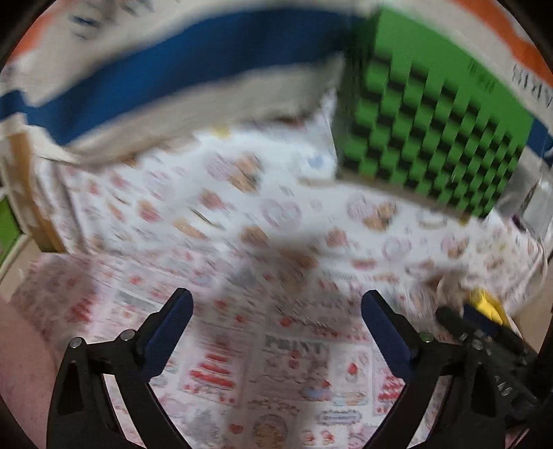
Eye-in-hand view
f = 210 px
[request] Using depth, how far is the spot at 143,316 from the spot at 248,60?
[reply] 24.8 centimetres
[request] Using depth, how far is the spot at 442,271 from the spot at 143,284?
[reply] 37.3 centimetres
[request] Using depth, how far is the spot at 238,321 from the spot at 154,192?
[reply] 15.7 centimetres
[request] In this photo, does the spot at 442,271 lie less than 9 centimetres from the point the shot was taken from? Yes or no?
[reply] no
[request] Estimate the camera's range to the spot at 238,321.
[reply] 18.6 centimetres
